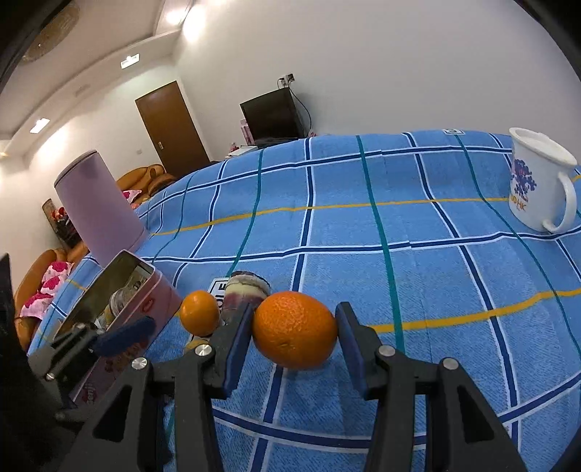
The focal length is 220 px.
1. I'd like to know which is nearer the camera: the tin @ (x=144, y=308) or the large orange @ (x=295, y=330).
The large orange.
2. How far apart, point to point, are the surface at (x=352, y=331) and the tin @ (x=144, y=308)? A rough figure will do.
19 cm.
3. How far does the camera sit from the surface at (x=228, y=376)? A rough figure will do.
7 cm.
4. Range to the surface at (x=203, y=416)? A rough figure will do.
5 cm.
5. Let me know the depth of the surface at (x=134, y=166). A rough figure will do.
312 cm.
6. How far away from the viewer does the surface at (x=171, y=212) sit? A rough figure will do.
38 cm.
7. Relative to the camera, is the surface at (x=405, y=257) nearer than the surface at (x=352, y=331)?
No.
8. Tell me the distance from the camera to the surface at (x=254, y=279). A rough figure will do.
16 cm.
